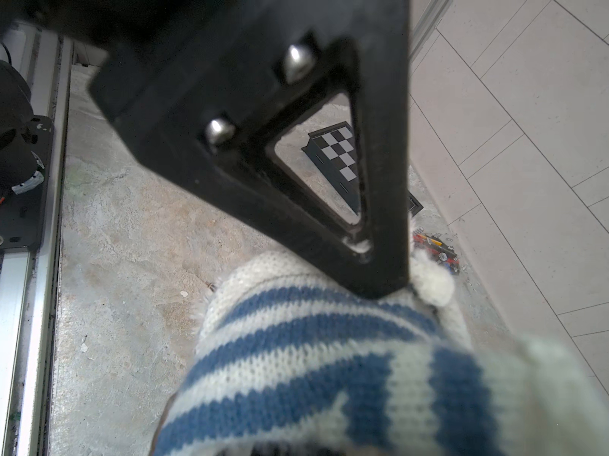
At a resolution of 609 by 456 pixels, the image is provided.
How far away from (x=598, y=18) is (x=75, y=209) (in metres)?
0.807

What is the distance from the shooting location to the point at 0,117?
229mm

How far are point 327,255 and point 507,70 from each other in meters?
0.676

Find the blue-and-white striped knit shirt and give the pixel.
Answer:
[314, 355]

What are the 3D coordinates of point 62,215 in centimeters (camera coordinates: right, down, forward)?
(-30.8, -1.5, 31.2)

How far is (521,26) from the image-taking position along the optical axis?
1.727 feet

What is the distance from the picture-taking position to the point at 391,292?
0.082 metres

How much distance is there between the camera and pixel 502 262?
55.5 cm

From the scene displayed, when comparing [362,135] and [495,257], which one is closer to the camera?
[362,135]

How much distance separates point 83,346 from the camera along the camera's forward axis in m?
0.255

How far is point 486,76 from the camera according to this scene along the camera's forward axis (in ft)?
1.889

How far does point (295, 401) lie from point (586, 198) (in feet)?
2.014

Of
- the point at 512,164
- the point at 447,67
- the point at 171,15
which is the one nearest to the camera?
the point at 171,15

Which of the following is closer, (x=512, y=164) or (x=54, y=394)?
(x=54, y=394)

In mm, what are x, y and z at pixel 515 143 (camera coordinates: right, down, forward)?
(408, -151, 536)

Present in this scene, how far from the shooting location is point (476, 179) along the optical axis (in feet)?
1.953

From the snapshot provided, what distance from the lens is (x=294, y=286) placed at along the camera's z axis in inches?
3.39

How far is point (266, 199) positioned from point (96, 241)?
1.166ft
